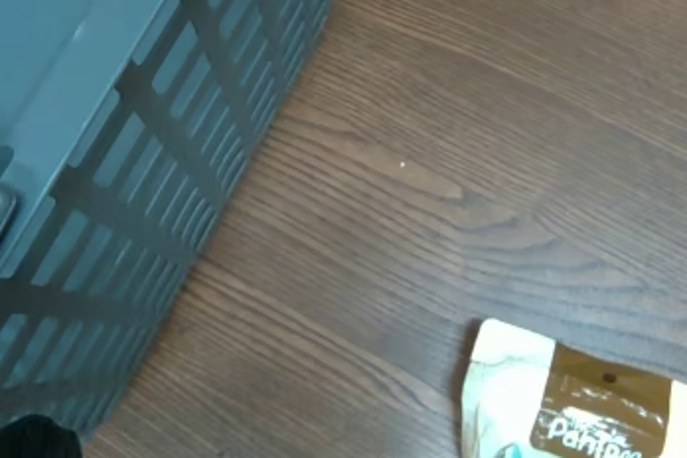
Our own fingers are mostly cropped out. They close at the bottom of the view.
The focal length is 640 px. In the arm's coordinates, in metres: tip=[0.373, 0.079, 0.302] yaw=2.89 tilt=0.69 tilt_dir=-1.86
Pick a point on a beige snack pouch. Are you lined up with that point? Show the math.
Beige snack pouch: pixel (603, 425)
Going straight down, the gripper lands at: (360, 397)
Offset right in the picture ≈ 0.134 m
Offset up in the picture ≈ -0.013 m
Picture right, in the arm's axes = (cos(yaw), sin(yaw)) = (cos(2.89), sin(2.89)) = (-0.969, 0.249)
Picture up, in the arm's axes = (-sin(yaw), cos(yaw)) = (-0.249, -0.969)
Move = offset right × picture right + offset up × picture up = 0.134 × (-0.969, 0.249) + (-0.013) × (-0.249, -0.969) = (-0.127, 0.046) m
Goal = tip + move = (0.373, 0.079) + (-0.127, 0.046) = (0.246, 0.125) m
Distance to move = √((-0.127)² + 0.046²) = 0.135 m
Lined up (within 0.02 m)? 0.135 ≥ 0.02, so no
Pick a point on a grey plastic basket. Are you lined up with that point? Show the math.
Grey plastic basket: pixel (32, 36)
Going straight down, the gripper lands at: (360, 397)
Offset right in the picture ≈ -0.224 m
Offset up in the picture ≈ 0.233 m
Picture right, in the arm's axes = (cos(yaw), sin(yaw)) = (cos(2.89), sin(2.89)) = (-0.969, 0.249)
Picture up, in the arm's axes = (-sin(yaw), cos(yaw)) = (-0.249, -0.969)
Move = offset right × picture right + offset up × picture up = -0.224 × (-0.969, 0.249) + 0.233 × (-0.249, -0.969) = (0.159, -0.282) m
Goal = tip + move = (0.373, 0.079) + (0.159, -0.282) = (0.532, -0.203) m
Distance to move = √(0.159² + (-0.282)²) = 0.324 m
Lined up (within 0.02 m)? 0.324 ≥ 0.02, so no
